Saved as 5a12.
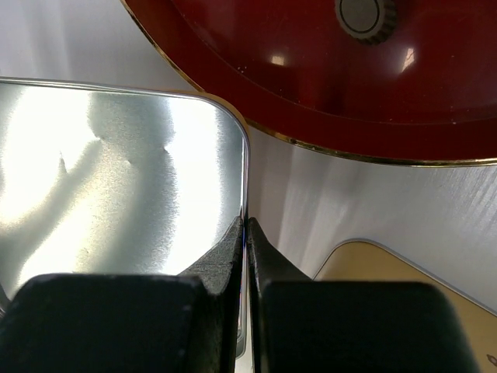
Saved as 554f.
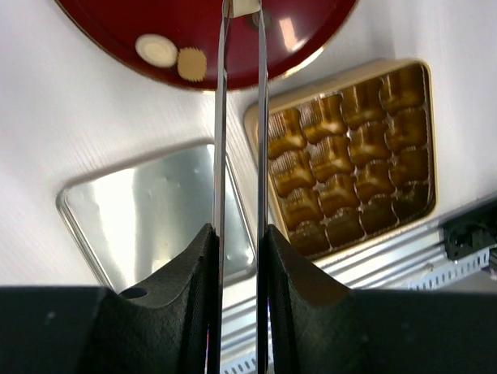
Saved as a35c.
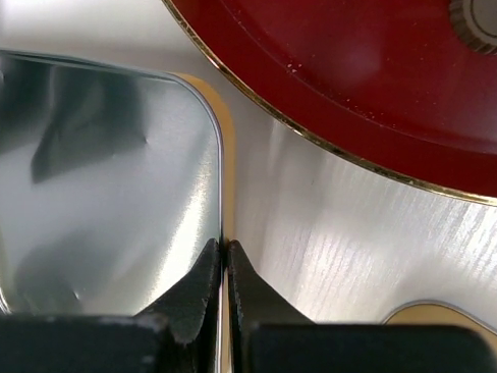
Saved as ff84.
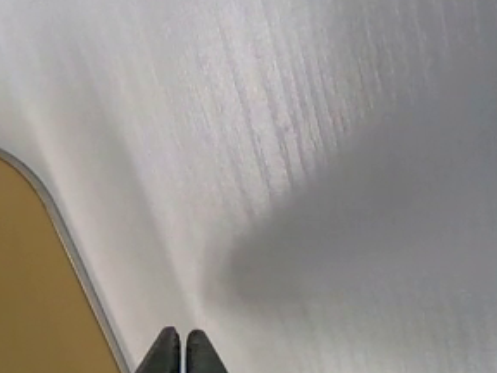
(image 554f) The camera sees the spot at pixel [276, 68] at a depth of 31.8 cm.
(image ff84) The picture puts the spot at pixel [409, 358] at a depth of 14.0 cm.
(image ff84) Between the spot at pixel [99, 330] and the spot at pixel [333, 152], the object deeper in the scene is the spot at pixel [99, 330].
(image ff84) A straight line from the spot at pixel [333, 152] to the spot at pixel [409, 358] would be 4.7 cm long.
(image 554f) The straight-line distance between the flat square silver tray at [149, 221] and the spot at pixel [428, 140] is 31.5 cm.
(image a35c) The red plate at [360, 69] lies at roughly 14.5 cm from the camera.
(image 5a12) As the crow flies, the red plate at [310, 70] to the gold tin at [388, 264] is 10.1 cm.
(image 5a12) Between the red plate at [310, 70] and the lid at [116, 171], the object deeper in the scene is the lid.
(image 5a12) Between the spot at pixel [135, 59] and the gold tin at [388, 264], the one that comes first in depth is the gold tin at [388, 264].
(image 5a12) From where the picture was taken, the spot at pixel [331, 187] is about 15.9 cm away.
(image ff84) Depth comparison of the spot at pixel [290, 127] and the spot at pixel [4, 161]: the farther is the spot at pixel [4, 161].
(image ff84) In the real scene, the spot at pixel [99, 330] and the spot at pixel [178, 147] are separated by 6.2 cm, point to point.
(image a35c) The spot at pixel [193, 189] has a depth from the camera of 15.7 cm.
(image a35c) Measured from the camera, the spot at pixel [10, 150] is 18.7 cm away.
